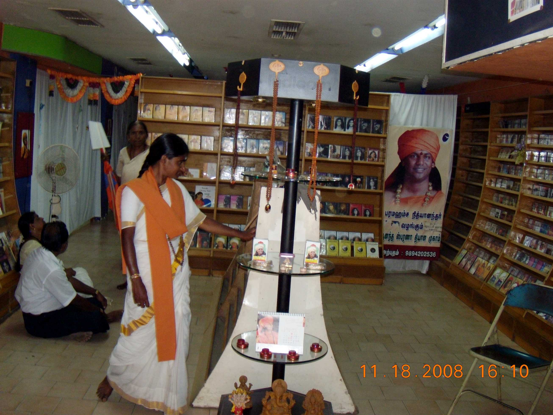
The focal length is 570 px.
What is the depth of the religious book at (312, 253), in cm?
269.5
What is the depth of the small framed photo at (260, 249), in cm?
255.8
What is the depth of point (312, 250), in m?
2.686
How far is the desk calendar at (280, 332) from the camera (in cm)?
270.1
